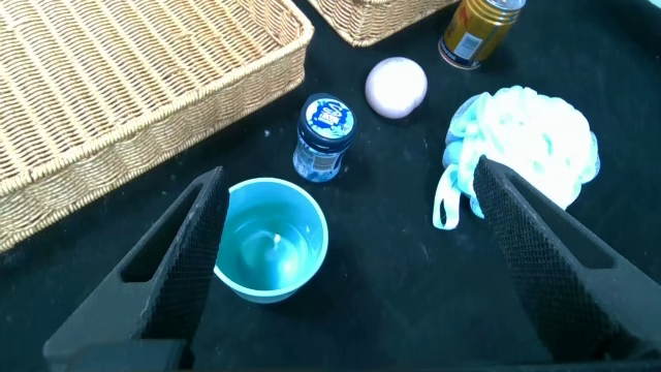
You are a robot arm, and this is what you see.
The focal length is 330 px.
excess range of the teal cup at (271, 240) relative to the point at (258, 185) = 6.9 cm
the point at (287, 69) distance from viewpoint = 34.5 cm
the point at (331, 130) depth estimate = 27.3 cm
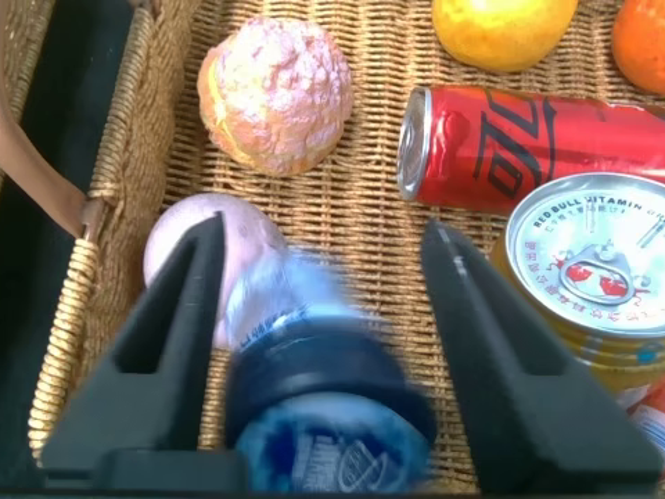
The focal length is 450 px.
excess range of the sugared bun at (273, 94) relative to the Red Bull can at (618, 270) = 5.1 cm
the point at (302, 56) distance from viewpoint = 19.8 cm
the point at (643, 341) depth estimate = 13.1 cm
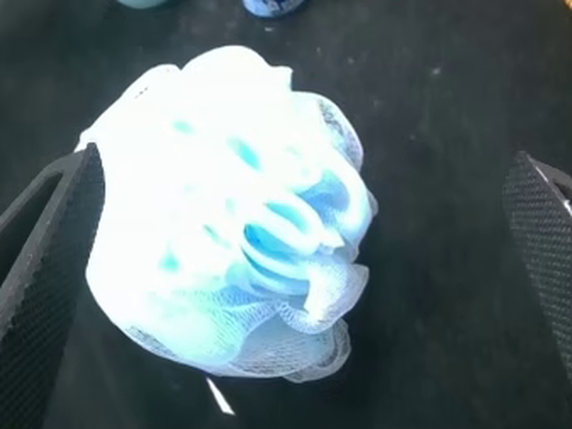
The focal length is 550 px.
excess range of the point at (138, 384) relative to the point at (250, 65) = 6.4 cm
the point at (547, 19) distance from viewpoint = 30.4 cm
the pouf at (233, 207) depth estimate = 20.0 cm
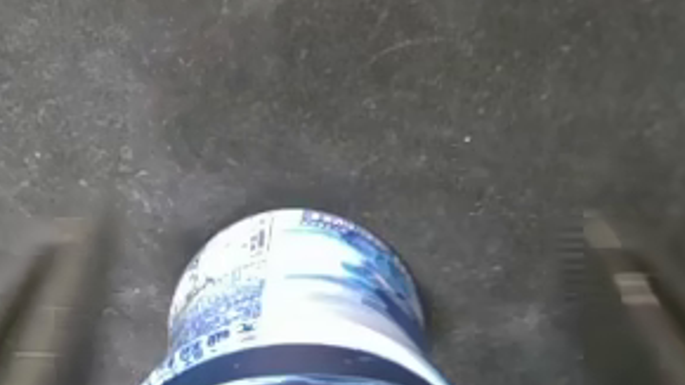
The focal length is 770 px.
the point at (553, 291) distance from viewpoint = 15.2 cm
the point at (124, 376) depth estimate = 15.2 cm
